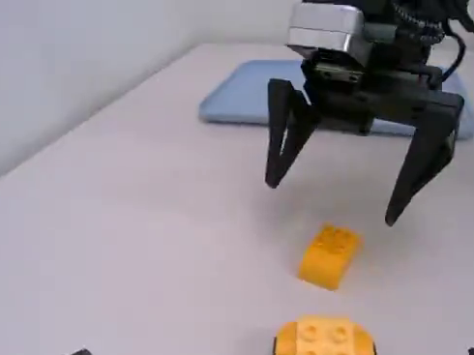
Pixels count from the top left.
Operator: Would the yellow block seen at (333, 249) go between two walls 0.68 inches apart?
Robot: No
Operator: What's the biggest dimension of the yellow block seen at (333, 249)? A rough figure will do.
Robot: About 2 inches
